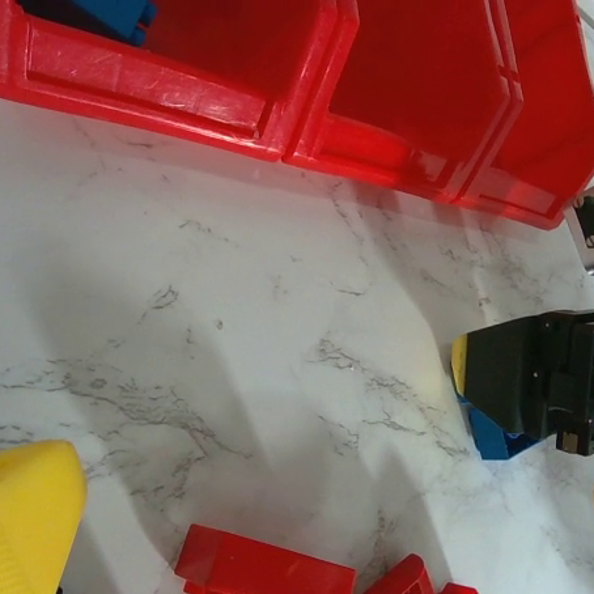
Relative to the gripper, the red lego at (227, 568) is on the left.
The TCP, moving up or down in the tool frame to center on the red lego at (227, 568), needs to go nine centimetres down.
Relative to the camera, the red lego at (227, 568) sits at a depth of eighteen centimetres.
